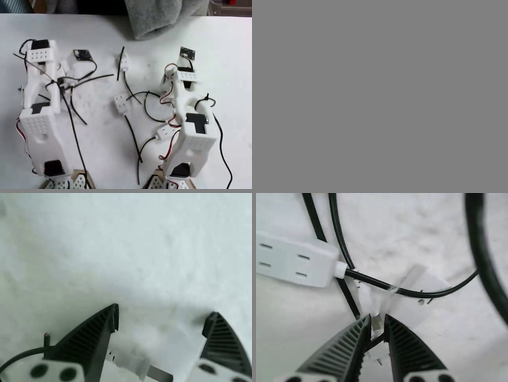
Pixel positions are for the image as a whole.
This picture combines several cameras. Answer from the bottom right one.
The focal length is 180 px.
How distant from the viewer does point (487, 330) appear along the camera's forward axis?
0.208m

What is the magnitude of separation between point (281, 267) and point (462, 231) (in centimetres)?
14.9

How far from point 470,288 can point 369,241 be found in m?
0.112

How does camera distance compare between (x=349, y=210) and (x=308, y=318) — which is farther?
(x=308, y=318)

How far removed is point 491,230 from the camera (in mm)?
162

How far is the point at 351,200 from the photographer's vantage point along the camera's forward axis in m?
0.136

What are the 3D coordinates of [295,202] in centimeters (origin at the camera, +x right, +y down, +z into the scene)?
(-6.3, -6.2, 12.8)

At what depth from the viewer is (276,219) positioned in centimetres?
13.1

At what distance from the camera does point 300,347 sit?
0.184m

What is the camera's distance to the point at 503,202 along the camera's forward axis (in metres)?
0.153

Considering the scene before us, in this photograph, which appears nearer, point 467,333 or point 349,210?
point 349,210

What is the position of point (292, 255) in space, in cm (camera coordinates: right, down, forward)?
(-6.1, -2.2, 12.0)

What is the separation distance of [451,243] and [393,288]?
0.066m

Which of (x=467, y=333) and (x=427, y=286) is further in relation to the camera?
(x=467, y=333)

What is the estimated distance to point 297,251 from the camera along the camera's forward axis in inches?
4.71

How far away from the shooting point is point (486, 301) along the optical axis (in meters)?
0.192
